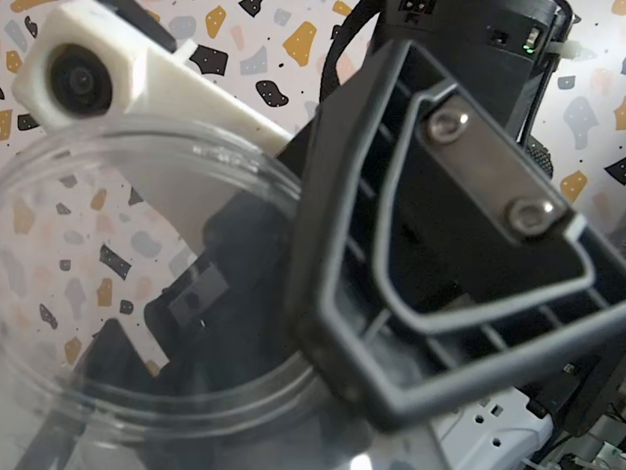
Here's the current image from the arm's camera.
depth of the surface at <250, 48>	0.677 m
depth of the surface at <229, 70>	0.679 m
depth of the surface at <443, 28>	0.192 m
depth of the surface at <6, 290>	0.068 m
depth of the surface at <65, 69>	0.131 m
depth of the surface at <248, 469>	0.066 m
